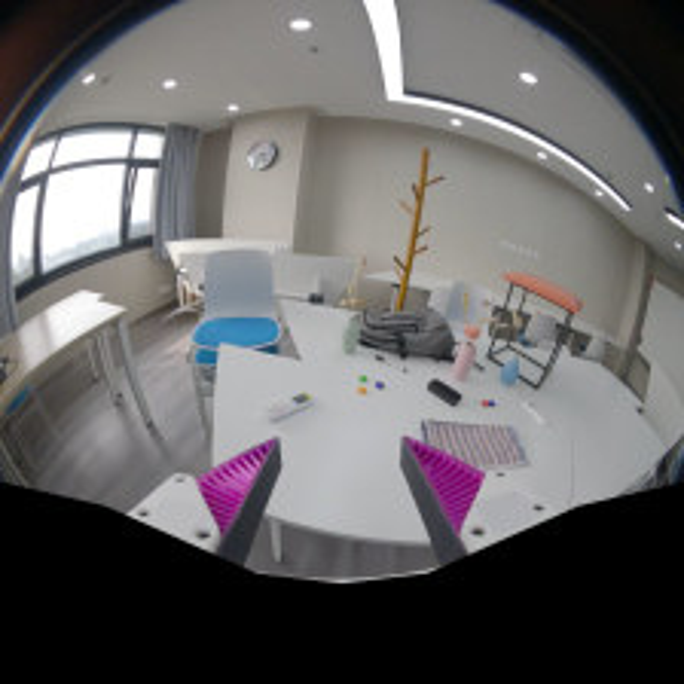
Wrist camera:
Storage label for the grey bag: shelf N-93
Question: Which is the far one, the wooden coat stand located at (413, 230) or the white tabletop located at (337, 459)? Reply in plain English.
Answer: The wooden coat stand is the farther one.

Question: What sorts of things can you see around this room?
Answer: Tables, chairs, bottles, a bag, a clock, a coat stand, a window

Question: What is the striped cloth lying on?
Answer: A white table

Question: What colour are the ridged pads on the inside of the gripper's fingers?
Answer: Bright magenta

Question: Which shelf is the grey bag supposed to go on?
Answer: The grey bag should go on shelf N-93.

